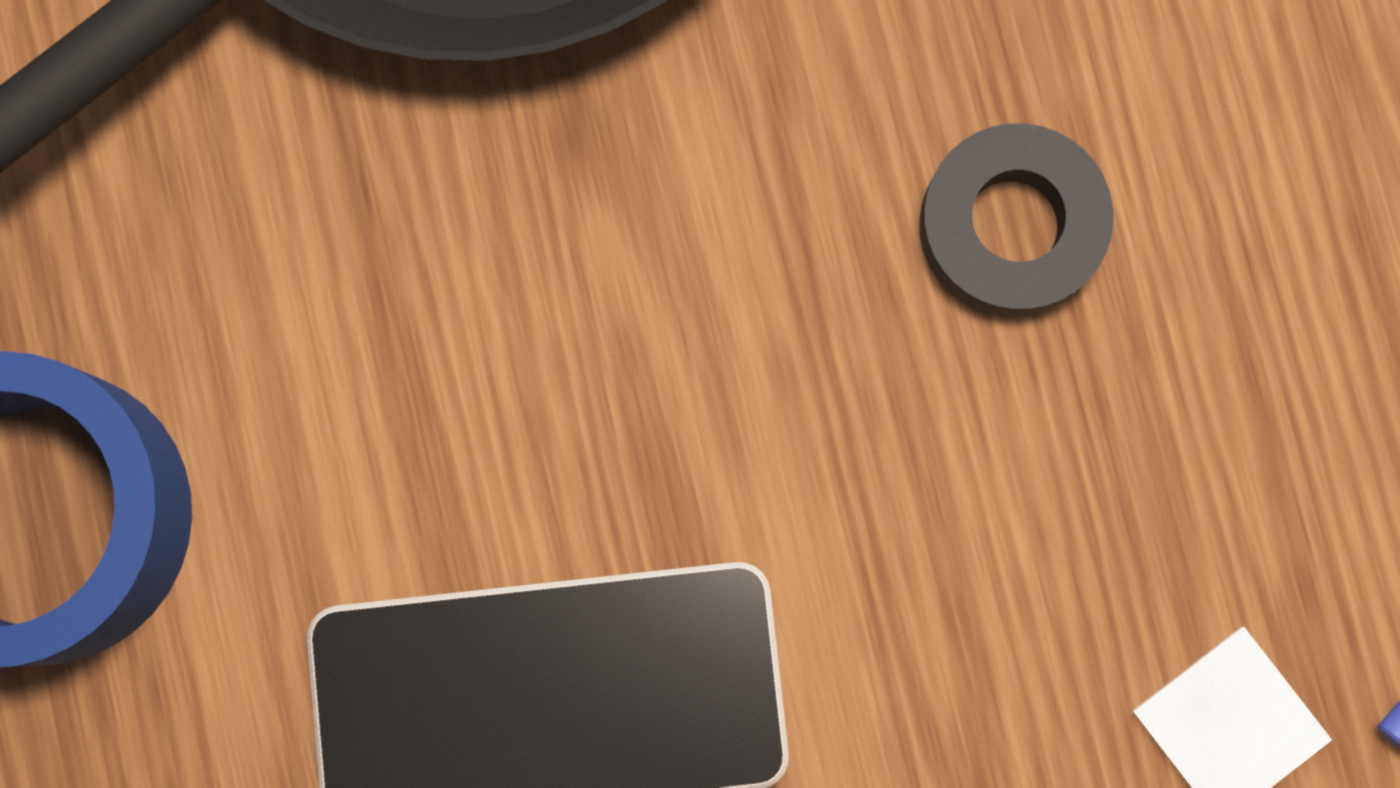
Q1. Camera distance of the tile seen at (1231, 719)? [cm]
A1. about 70.0 cm

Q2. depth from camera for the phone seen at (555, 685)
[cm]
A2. about 69.8 cm

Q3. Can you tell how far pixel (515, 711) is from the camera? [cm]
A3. about 69.8 cm

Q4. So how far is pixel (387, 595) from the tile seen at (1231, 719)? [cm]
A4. about 29.0 cm

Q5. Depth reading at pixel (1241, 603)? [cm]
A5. about 70.8 cm

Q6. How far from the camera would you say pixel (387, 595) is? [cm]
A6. about 71.1 cm

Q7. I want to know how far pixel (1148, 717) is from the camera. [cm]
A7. about 70.0 cm

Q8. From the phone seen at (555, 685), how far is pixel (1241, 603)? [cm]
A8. about 23.6 cm

